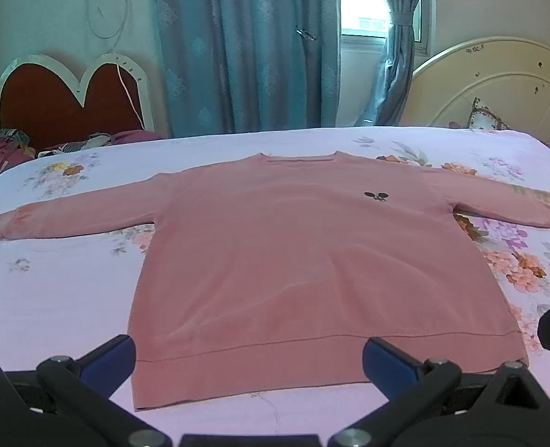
Operator: Tell me whether the point at x=299, y=173 is closer to the camera than the point at x=465, y=27.
Robot: Yes
Operator: Does the heart-shaped red headboard fall at a range of less than 100 inches from the camera?
Robot: Yes
Operator: Give a pixel on a cream headboard, and its distance along the optical axis in inches.
Robot: x=508, y=83, 59.0 inches
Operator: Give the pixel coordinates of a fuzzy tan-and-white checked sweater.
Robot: I can't find the fuzzy tan-and-white checked sweater in this picture.
Operator: Compute the depth of the point at x=304, y=140 in camera coordinates. [inches]
Robot: Looks like 33.8 inches.
Operator: pink long-sleeved sweater visible?
Robot: Yes
Operator: Any lilac floral sheet in view?
Robot: Yes
